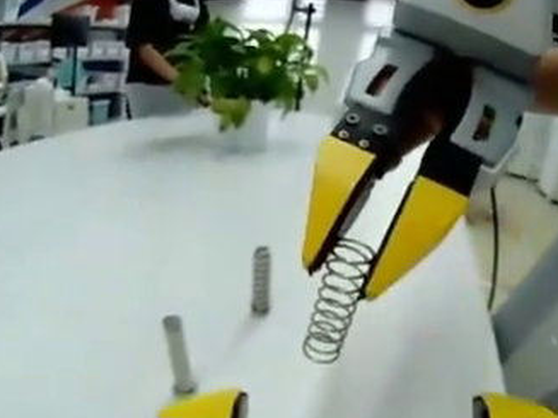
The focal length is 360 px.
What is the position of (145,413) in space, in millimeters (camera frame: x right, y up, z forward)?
(-90, -121, 188)

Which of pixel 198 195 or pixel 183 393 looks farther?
pixel 198 195

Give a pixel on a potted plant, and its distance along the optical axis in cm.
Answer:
(244,69), 81.7 cm

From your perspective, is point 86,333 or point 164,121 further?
point 164,121

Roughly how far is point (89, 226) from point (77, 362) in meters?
0.255

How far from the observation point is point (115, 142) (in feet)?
3.116

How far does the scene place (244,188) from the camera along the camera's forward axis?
61.7 cm

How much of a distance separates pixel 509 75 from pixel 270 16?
5258 millimetres

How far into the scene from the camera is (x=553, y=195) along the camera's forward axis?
3418 millimetres

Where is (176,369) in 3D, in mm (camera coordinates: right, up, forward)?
(-67, -94, 199)

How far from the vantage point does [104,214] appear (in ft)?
1.555

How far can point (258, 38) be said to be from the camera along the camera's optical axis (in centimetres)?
81.6

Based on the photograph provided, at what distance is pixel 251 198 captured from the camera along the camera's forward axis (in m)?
0.570

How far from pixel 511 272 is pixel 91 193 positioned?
2.215 m

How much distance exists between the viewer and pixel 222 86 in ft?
2.715

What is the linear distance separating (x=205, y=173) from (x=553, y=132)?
466.5 cm

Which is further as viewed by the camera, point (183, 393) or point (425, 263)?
point (425, 263)

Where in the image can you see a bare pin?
[176,352]

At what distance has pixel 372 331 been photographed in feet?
0.907
